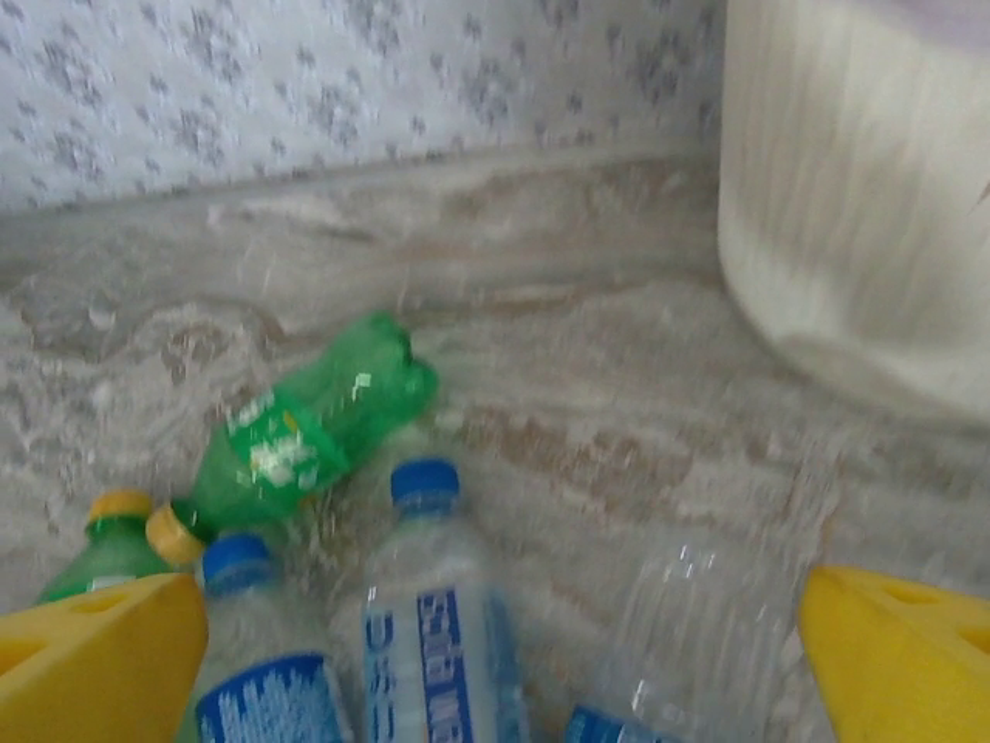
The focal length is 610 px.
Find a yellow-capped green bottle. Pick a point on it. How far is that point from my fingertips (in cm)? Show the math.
Where the fingertips would meet: at (503, 601), depth ≈ 9.3 cm
Yellow-capped green bottle: at (302, 426), depth ≈ 28.6 cm
Forward = object depth - fingertip depth = 28.6 - 9.3 = 19.3 cm
Right of the fingertips ≈ -9.3 cm
Down from the fingertips ≈ -1.0 cm
Distance = sqrt(forward^2 + right^2 + down^2) = sqrt(19.3^2 + (-9.3)^2 + (-1.0)^2) = 21.4 cm
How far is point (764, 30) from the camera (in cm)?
19.0
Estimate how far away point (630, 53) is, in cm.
38.4
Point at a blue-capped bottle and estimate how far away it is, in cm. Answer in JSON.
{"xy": [426, 621], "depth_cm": 23.1}
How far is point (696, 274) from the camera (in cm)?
34.8
